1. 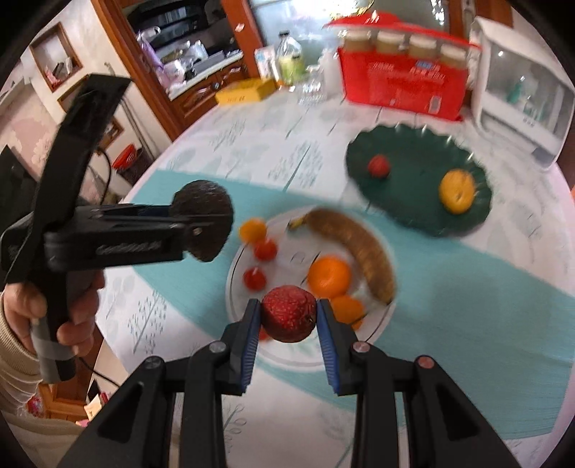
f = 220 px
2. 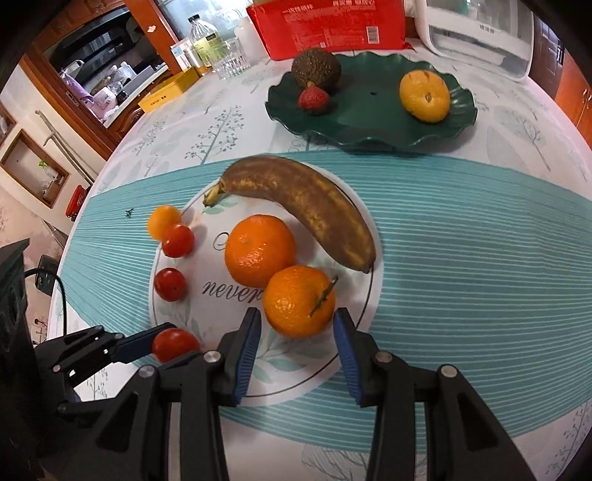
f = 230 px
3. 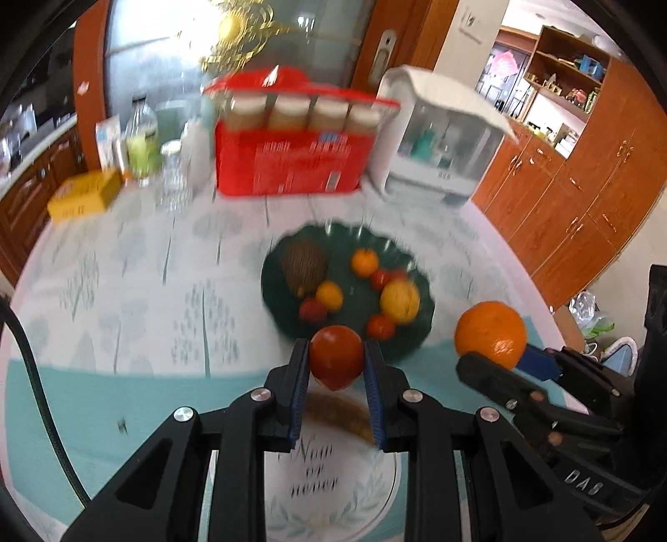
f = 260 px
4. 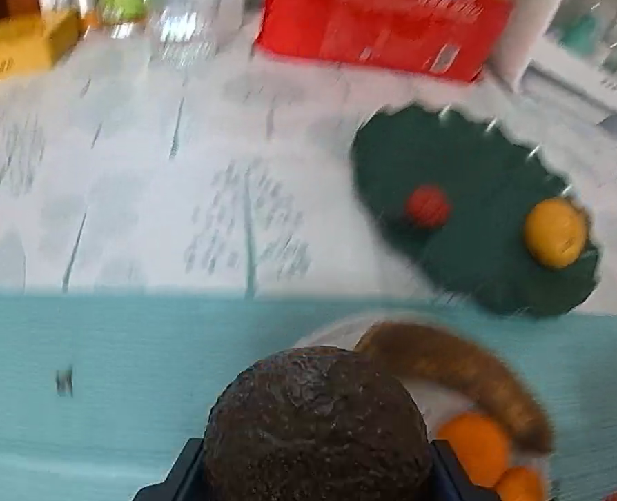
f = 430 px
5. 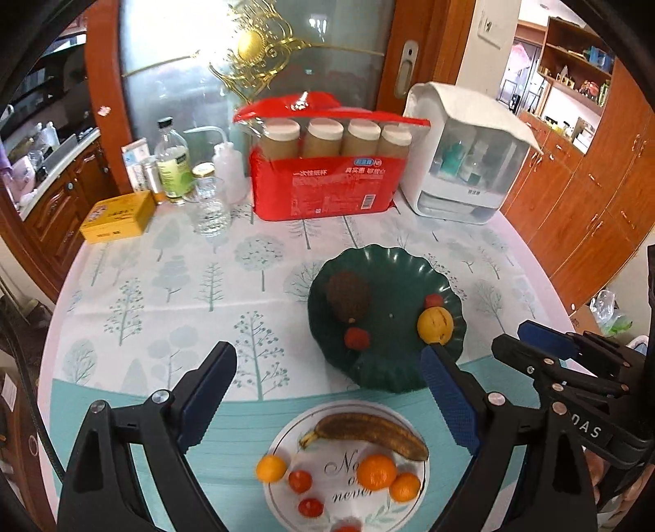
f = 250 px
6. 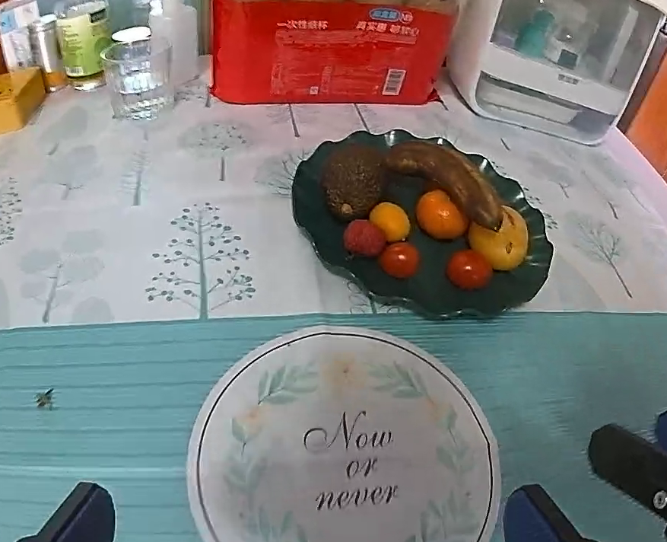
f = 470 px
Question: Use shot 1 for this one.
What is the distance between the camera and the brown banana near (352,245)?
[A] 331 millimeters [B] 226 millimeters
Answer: B

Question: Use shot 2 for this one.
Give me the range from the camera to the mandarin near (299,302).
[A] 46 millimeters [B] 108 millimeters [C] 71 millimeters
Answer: B

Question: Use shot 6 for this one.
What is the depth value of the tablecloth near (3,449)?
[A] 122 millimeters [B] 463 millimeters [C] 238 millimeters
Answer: C

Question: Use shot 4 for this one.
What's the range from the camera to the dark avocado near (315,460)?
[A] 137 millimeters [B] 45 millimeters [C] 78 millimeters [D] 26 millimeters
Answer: C

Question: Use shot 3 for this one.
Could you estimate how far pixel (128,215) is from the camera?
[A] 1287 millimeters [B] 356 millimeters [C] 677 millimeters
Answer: B

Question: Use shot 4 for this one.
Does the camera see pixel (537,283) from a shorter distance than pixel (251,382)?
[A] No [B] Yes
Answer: A

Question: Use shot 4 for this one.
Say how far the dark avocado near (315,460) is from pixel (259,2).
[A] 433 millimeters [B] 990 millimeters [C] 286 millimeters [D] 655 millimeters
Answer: D

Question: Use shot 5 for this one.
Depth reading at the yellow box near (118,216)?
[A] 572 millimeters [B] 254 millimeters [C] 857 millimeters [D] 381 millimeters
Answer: D

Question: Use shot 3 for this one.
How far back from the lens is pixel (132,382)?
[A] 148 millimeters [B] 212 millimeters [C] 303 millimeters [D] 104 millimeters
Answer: B

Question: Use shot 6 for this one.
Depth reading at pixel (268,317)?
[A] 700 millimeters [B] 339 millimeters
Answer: B

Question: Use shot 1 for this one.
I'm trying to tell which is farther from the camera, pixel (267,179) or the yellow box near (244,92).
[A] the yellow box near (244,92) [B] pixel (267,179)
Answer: A

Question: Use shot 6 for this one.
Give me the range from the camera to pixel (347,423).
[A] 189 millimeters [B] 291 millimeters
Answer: B

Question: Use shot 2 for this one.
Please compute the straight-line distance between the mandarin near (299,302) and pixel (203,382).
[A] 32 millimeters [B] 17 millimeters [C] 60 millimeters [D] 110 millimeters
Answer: C

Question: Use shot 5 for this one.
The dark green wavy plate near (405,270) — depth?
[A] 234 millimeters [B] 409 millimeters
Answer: B

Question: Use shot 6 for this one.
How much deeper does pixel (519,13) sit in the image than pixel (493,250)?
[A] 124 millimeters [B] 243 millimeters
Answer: A

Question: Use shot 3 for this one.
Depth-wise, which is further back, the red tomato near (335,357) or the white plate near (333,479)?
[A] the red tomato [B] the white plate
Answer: B

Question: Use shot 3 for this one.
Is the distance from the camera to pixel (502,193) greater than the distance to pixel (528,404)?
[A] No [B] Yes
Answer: B

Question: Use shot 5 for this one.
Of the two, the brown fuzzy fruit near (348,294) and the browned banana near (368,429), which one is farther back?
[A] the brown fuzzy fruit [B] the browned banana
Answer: A

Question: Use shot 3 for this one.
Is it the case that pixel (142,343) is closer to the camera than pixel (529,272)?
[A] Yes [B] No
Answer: A

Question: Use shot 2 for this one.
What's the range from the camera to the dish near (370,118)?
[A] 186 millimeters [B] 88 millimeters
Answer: A

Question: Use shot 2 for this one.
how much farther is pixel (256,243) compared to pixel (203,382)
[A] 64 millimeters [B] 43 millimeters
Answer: A

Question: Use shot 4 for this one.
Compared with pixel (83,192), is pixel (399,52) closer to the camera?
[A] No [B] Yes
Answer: A

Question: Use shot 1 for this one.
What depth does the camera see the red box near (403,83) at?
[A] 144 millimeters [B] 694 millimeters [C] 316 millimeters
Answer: C

